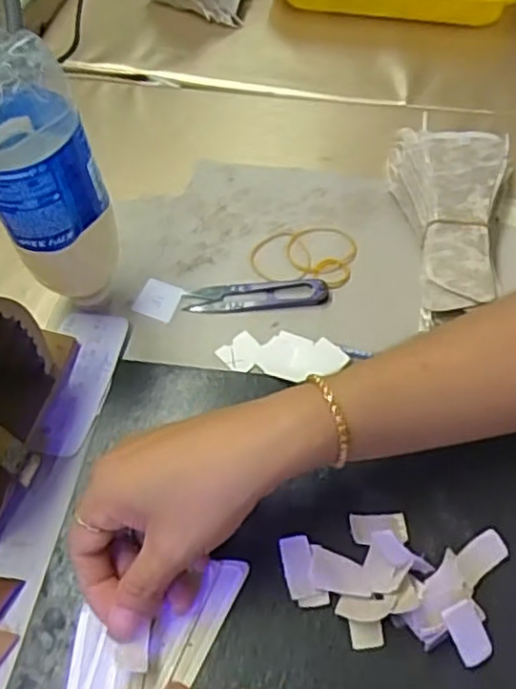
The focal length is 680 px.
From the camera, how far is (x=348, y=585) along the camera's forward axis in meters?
0.351

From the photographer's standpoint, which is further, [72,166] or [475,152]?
[475,152]

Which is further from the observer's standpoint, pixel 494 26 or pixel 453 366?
pixel 494 26

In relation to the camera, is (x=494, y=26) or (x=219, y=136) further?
(x=494, y=26)

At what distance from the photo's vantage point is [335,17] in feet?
2.178

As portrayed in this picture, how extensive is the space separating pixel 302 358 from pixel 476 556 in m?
0.157

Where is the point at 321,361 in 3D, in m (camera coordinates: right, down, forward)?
(0.041, 0.010, 0.443)

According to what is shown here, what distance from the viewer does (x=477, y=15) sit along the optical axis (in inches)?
24.95

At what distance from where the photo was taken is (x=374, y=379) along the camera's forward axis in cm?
32.0

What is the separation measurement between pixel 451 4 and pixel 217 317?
0.400 metres

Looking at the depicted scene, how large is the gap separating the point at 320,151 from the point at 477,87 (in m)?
0.163

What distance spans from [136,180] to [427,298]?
25.5cm

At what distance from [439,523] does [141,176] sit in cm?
34.6

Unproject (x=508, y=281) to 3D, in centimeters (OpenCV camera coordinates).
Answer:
(18.0, -4.5, 48.6)

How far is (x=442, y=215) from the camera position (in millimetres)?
464

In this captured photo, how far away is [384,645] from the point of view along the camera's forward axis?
13.44 inches

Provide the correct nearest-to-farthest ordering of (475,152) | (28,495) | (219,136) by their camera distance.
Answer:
(28,495) < (475,152) < (219,136)

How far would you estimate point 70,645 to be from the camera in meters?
0.349

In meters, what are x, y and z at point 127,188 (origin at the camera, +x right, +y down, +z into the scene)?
(-0.104, -0.125, 0.533)

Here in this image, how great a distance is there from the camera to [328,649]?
343mm

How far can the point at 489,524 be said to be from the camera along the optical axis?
36.9cm

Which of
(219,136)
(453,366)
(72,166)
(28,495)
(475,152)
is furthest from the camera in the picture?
(219,136)

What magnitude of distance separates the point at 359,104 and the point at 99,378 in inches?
13.49
